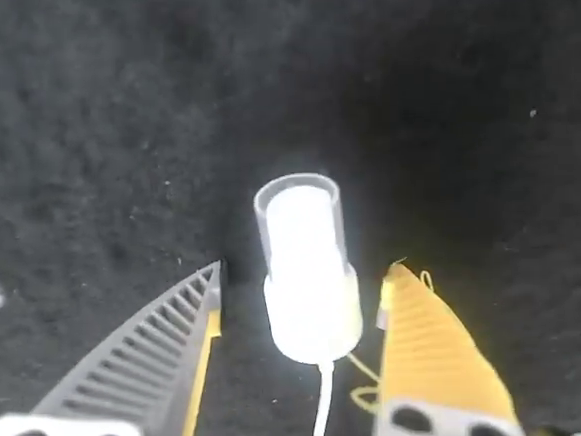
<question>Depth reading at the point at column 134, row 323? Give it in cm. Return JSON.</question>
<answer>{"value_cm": 10.2}</answer>
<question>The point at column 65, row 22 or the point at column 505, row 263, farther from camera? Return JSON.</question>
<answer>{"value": "point at column 505, row 263"}</answer>
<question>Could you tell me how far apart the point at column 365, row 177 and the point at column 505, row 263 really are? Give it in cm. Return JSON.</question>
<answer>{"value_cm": 5.0}</answer>
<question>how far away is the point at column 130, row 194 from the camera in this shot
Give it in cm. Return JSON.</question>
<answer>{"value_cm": 11.9}</answer>
